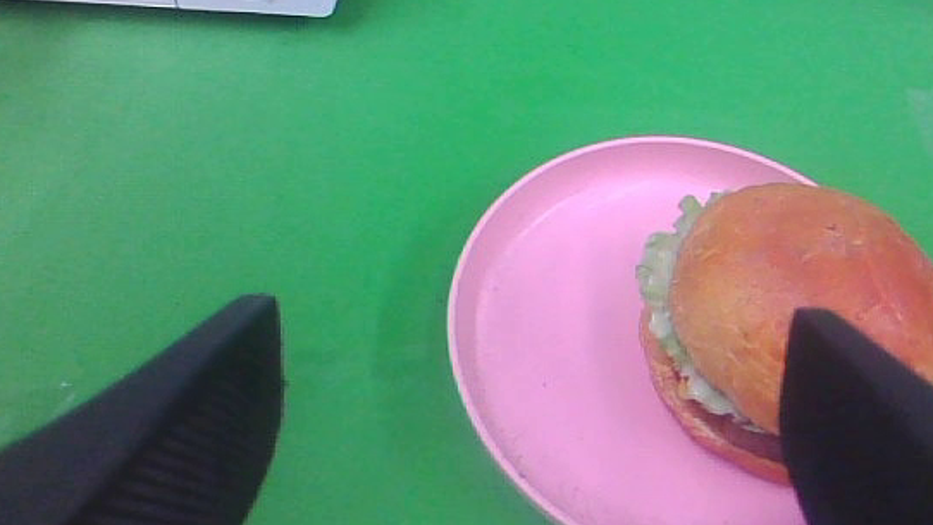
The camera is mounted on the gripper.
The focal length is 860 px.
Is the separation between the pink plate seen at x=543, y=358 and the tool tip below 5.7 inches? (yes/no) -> No.
